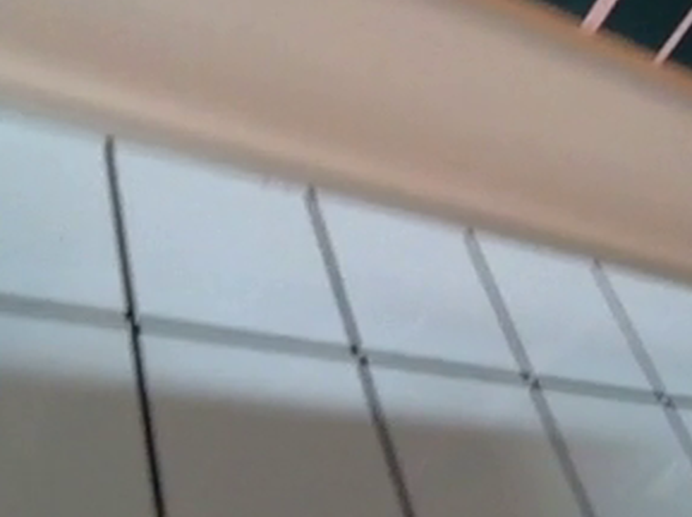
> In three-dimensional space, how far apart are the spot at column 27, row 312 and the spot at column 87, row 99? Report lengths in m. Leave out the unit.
0.130
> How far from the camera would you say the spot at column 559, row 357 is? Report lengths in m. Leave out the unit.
0.475
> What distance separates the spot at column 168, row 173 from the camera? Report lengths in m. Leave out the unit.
0.411
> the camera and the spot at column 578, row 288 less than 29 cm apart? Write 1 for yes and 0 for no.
0
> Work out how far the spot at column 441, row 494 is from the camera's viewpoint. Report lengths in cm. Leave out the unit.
36.7
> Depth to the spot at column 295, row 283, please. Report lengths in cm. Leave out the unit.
40.7
